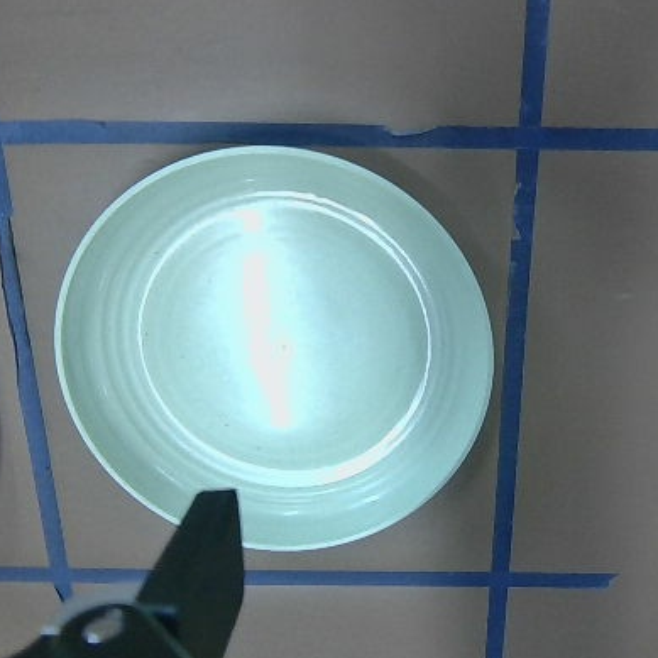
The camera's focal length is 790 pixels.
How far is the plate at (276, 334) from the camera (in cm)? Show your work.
Physical span ≈ 19.6 cm
Opposite edges: (65, 279), (484, 413)
Span in the image = √((484 - 65)² + (413 - 279)²) = 440 px
Distance from the camera = focal length · physical span / span in the image = 790 · 19.6 / 440 = 35.2 cm
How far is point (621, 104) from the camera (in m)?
0.34
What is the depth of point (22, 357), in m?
0.38
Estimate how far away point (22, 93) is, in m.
0.34
